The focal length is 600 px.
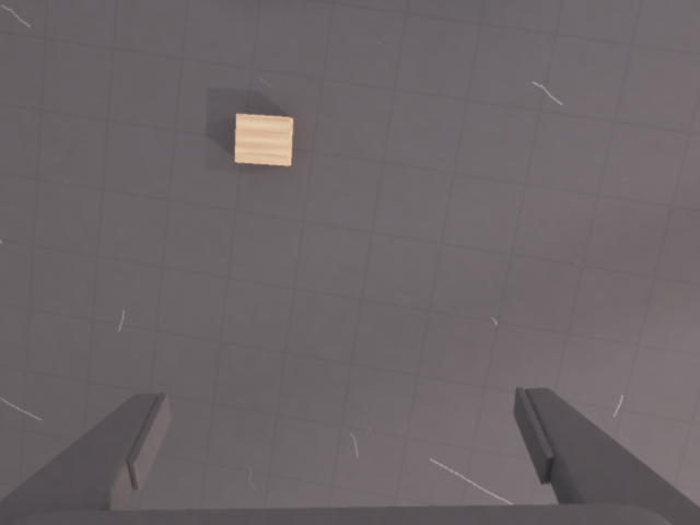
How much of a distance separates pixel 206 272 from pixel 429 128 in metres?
0.175

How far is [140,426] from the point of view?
4.96 inches

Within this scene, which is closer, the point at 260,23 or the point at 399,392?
the point at 260,23

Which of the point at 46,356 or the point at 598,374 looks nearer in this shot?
the point at 598,374

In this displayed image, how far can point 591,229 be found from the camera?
0.381 metres

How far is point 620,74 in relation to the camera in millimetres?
364

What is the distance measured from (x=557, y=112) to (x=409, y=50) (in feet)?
0.323

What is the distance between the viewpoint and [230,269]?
40.4cm

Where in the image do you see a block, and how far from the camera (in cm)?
(264, 139), 37.2 cm

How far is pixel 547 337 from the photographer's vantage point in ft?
1.294

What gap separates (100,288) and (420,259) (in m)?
0.219

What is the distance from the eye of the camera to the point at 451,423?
0.410 m

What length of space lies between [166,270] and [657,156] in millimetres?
323

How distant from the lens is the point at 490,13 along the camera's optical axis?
364mm

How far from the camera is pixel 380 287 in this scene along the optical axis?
1.304 feet

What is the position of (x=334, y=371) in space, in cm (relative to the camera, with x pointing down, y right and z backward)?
(7.4, -1.1, -41.0)

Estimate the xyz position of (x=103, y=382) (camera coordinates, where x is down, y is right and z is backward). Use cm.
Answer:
(8.4, -17.4, -42.4)

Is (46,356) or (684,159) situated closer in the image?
(684,159)
